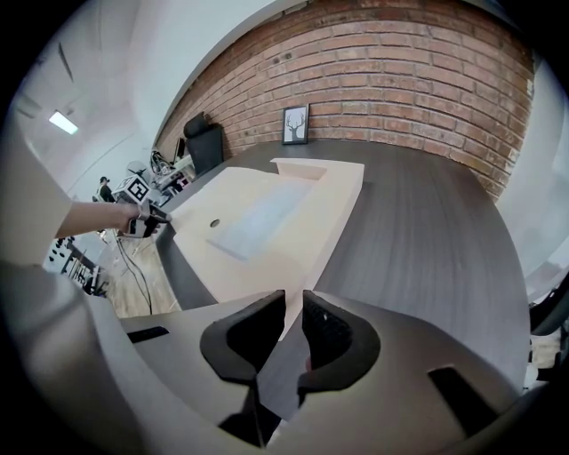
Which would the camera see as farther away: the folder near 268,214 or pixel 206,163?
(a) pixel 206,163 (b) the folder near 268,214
a
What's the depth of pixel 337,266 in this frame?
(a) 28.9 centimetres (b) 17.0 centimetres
b
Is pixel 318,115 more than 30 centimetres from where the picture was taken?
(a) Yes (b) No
a
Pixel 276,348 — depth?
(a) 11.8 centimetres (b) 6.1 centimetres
a
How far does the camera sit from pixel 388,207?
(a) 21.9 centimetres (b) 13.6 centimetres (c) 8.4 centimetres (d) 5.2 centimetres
a
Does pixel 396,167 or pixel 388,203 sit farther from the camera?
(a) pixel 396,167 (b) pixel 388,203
a
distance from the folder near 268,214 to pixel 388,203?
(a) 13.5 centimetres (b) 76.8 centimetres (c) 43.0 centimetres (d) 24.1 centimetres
d
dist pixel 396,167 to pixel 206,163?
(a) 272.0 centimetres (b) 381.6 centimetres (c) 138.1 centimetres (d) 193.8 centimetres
c
